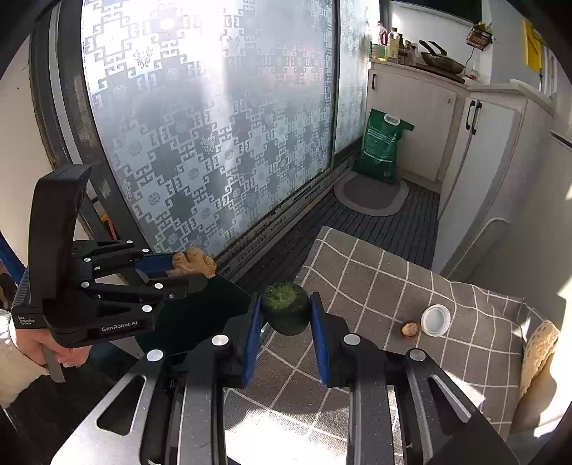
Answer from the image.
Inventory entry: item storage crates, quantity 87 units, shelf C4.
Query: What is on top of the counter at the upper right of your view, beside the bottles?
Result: It is a dark frying pan.
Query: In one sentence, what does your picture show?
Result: It shows two black grippers working over a grey checked cloth in a home, with a kitchen area in the background.
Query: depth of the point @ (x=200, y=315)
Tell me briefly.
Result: 49.9 centimeters, roughly.
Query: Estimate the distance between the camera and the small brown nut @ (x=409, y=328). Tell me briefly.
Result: Approximately 16.8 centimeters.
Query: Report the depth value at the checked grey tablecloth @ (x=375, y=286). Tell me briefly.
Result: Its depth is about 20.1 centimeters.
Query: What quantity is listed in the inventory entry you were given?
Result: 87 units
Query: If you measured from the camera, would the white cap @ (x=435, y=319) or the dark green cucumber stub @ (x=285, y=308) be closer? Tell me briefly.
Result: It's the dark green cucumber stub.
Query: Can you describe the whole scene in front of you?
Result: My gripper is holding a round, dark green object above a surface covered with a grey checked cloth, where a small brown item and a round white cap lie. On the left, a hand holds another black gripper with a knobbly tan piece near its fingers, in front of a patterned frosted glass panel. Behind is a kitchen area with white cabinets, a pan on the counter and a green bag on the floor.
